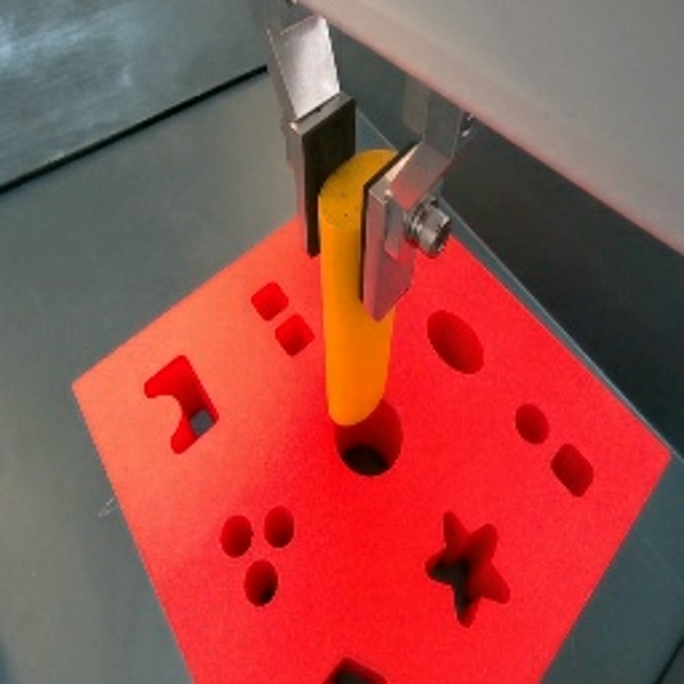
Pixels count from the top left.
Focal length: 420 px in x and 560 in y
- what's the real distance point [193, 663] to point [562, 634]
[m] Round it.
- ~0.16 meters.
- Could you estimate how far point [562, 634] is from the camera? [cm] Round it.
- ~18 centimeters.
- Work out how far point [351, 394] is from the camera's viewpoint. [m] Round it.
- ~0.19 meters.
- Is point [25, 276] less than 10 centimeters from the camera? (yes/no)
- No.
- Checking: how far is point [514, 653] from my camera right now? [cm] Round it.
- ~18 centimeters.
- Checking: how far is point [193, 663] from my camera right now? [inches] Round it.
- ~7 inches.
